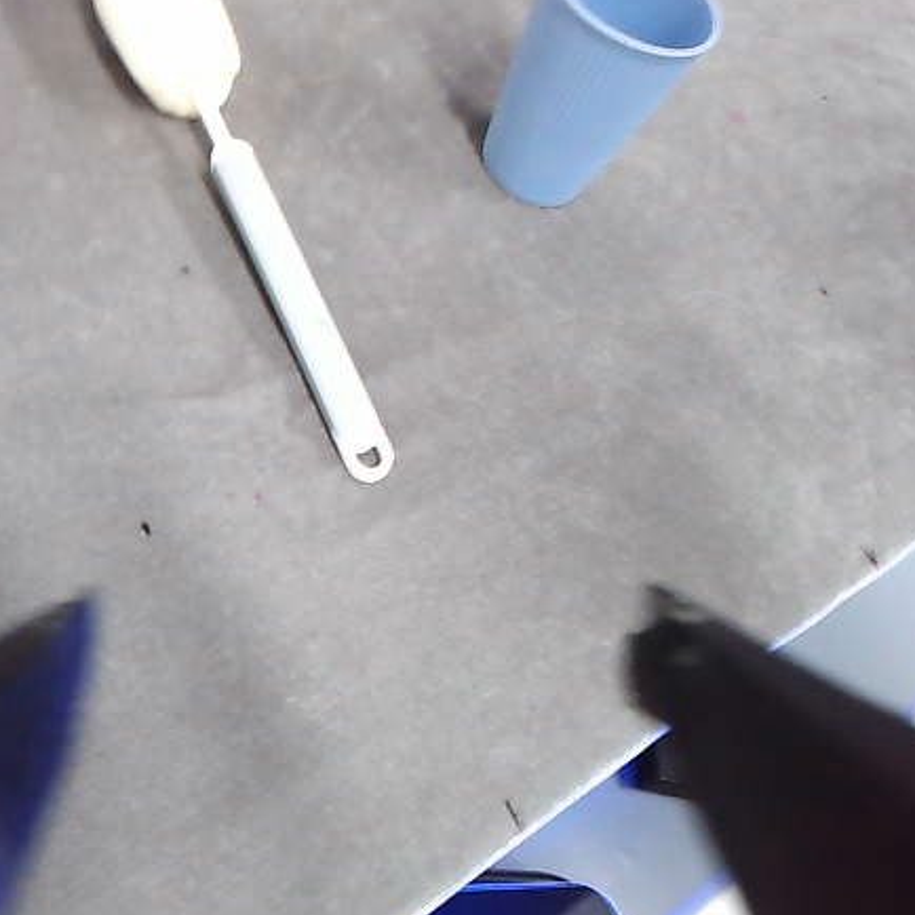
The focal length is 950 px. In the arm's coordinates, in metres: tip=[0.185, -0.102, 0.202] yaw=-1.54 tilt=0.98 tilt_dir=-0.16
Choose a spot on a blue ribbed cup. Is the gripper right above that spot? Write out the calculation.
Blue ribbed cup: at (623, 45)
Going straight down, the gripper lands at: (193, 896)
Error right in the image: about 0.136 m
Error up in the image: about 0.308 m
Image right, in the arm's axes = (cos(yaw), sin(yaw)) = (cos(-1.54), sin(-1.54)) = (0.031, -1.000)
Image up, in the arm's axes = (-sin(yaw), cos(yaw)) = (1.000, 0.031)
Move = error right * image right + error up * image up = 0.136 * (0.031, -1.000) + 0.308 * (1.000, 0.031) = (0.312, -0.126) m
Target = tip + move = (0.185, -0.102) + (0.312, -0.126) = (0.497, -0.228) m
Distance to move = sqrt(0.312^2 + (-0.126)^2) = 0.336 m
Lined up (within 0.02 m)? 0.336 >= 0.02, so no
